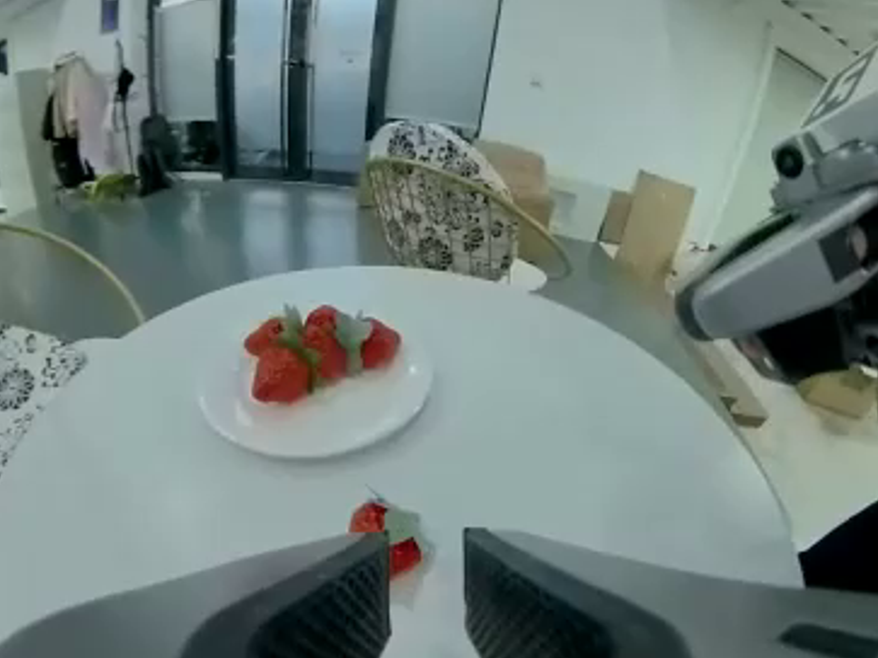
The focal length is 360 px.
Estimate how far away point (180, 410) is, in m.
0.201
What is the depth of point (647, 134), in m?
2.559
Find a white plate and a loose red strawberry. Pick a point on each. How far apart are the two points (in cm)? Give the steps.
White plate: pixel (230, 422), depth ~ 19.3 cm
Loose red strawberry: pixel (385, 521), depth ~ 15.4 cm
Gap across the image ~ 10.1 cm
Depth gap = 19.3 - 15.4 = 3.9 cm
Straight-line distance = sqrt(gap across the image**2 + depth gap**2) = sqrt(10.1**2 + 3.9**2) = 10.8 cm
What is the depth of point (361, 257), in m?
2.243
